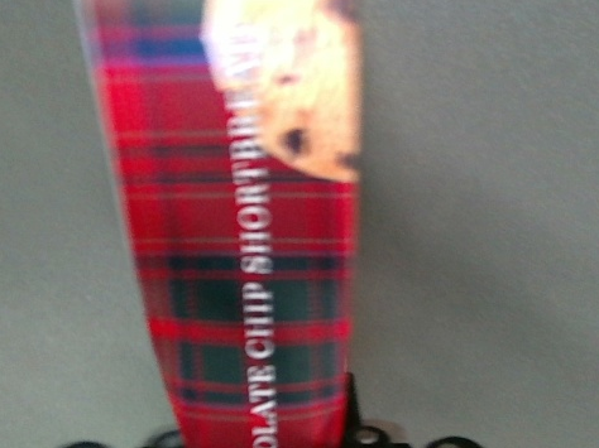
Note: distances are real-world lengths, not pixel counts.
Compute the norm of the vector from point (x=267, y=306) to point (x=455, y=147). Answer: 0.085 metres
Compute the norm of the vector from point (x=134, y=34) to point (x=142, y=59). Answer: 0.004 metres
Compute the norm of the vector from point (x=134, y=328) to point (x=244, y=186). Answer: 0.120 metres
